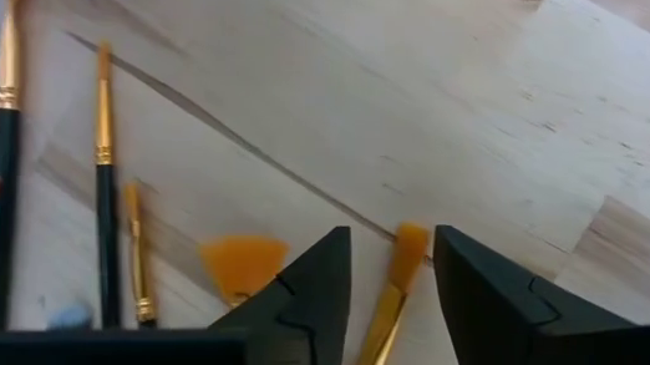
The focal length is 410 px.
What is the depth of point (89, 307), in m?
0.128
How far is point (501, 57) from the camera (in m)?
0.114
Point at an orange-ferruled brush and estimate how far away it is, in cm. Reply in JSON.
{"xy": [244, 259], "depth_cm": 12.2}
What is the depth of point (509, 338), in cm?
6.7
